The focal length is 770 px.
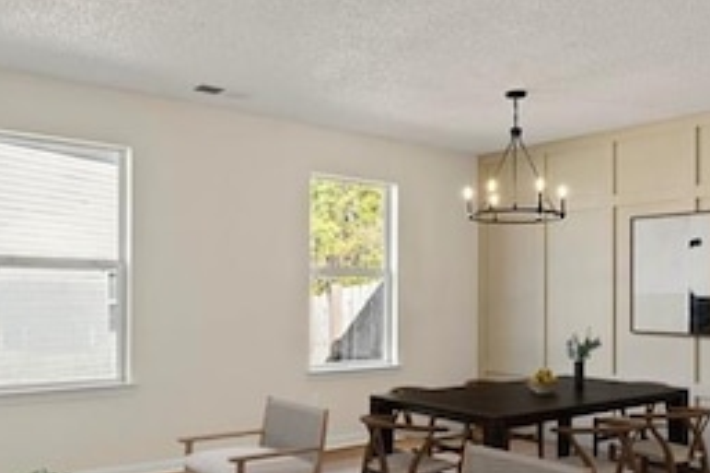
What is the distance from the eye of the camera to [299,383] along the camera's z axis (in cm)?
617

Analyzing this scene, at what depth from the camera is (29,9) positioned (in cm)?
383

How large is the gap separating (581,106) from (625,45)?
138 centimetres

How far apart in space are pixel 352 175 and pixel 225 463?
130 inches

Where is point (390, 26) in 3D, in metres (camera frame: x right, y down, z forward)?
(0.18, -1.07, 4.04)

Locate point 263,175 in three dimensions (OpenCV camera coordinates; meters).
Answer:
(-0.72, -0.46, 6.05)

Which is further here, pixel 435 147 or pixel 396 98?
pixel 435 147

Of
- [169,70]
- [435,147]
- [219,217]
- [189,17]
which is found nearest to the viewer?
[189,17]

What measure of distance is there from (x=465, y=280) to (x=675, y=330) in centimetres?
210

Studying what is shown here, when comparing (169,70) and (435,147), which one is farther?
(435,147)

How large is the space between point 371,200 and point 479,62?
2409 mm

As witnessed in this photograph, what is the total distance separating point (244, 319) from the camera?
5.87 meters

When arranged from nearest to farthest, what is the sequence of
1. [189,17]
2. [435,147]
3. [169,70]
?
[189,17]
[169,70]
[435,147]

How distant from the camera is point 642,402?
4783 millimetres

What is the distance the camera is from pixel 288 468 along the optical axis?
3911 mm

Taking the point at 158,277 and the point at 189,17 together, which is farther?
the point at 158,277

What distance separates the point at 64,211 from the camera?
16.8 ft

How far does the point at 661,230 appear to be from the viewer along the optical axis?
6.14 meters

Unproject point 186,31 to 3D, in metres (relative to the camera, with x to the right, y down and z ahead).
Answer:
(-0.90, -1.07, 4.14)

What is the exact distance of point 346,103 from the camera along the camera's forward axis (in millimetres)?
5668

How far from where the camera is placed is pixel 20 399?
4796mm

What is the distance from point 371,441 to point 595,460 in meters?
1.43

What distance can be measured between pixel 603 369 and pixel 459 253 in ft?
5.79
